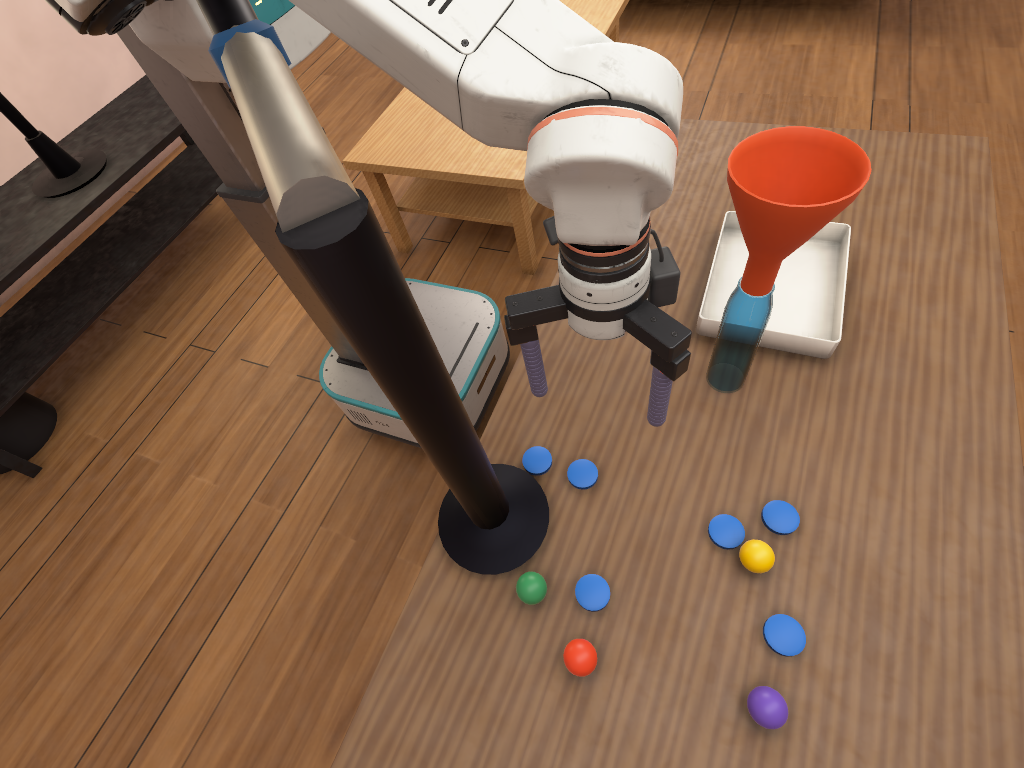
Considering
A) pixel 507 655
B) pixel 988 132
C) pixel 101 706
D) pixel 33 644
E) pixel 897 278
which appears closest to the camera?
pixel 507 655

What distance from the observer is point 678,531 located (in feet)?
2.239

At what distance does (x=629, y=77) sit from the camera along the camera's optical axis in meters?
0.263

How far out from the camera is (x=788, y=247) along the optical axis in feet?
1.731

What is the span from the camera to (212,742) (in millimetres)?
1308

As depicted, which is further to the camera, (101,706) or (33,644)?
(33,644)

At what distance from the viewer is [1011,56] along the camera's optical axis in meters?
2.292

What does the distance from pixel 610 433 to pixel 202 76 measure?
86.3 centimetres

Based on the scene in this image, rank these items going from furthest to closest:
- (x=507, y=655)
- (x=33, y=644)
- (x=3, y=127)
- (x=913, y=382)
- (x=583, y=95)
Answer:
(x=3, y=127), (x=33, y=644), (x=913, y=382), (x=507, y=655), (x=583, y=95)

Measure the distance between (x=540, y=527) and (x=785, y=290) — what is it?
1.877 feet

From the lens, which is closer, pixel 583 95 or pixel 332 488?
pixel 583 95

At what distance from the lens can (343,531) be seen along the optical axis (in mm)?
1564

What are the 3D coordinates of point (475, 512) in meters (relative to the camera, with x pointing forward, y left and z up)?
(0.634, 0.045, -0.158)

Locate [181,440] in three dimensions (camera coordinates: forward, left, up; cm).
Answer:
(185.3, 119.0, -20.3)

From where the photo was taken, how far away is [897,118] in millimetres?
2188

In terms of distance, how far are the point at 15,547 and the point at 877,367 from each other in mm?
2464

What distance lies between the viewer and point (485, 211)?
1.966 meters

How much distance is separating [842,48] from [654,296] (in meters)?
3.056

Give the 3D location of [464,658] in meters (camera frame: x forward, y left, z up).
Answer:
(0.640, 0.059, -0.341)

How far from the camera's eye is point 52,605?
1.583 meters

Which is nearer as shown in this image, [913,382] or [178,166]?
[913,382]

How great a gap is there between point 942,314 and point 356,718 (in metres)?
1.011

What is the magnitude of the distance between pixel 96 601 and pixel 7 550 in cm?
45.6
